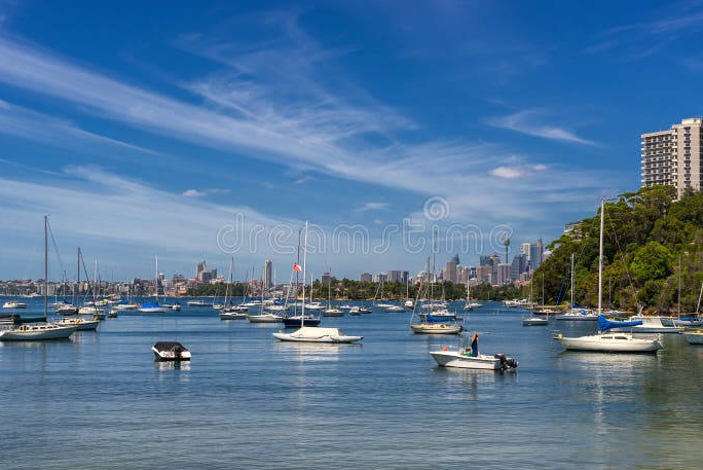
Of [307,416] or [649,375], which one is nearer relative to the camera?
[307,416]

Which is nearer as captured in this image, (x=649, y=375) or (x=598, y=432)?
(x=598, y=432)

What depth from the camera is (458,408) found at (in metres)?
43.5

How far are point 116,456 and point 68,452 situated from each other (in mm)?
2492

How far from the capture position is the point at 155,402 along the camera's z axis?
46677 mm

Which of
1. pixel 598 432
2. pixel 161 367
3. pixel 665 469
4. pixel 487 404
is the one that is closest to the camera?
pixel 665 469

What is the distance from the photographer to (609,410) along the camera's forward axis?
141 feet

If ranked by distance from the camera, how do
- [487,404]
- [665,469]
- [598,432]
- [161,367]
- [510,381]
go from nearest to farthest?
[665,469] < [598,432] < [487,404] < [510,381] < [161,367]

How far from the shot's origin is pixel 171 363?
71871 millimetres

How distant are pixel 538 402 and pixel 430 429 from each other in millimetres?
11657

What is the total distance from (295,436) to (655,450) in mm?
15476

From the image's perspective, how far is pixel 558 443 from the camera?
33560mm

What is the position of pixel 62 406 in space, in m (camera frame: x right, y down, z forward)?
(-16.55, 9.83, 45.56)

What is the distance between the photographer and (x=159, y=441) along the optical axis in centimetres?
3442

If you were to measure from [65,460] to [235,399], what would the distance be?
58.4 ft

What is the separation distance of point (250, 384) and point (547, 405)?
864 inches

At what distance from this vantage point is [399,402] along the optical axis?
46.4 m

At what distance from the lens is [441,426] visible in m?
37.8

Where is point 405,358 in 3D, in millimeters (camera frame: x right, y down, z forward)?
(5396, 12315, 78436)

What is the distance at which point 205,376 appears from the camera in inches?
2424

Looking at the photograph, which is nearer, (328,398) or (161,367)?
(328,398)

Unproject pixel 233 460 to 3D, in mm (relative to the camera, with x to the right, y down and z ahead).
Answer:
(-4570, 8756, 30800)

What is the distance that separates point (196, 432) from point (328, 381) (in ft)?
74.0
